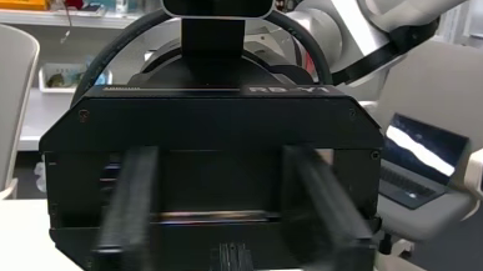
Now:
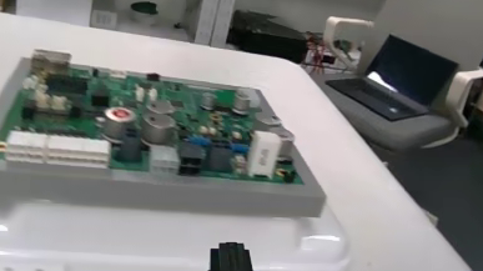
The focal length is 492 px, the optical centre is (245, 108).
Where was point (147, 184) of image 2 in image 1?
out of view
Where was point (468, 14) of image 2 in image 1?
[470, 87]
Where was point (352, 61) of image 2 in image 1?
hidden
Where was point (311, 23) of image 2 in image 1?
hidden
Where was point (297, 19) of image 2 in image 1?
hidden
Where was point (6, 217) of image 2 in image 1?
out of view
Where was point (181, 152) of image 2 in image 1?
out of view
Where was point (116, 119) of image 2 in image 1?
out of view
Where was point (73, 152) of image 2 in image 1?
out of view
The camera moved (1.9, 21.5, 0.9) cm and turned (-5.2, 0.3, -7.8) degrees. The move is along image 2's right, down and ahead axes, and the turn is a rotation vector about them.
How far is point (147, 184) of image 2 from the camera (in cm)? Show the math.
In image 1: out of view, so can't triangulate
Depth: about 25.6 cm
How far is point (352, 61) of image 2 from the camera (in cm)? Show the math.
In image 1: hidden, so can't triangulate
Depth: about 200.9 cm
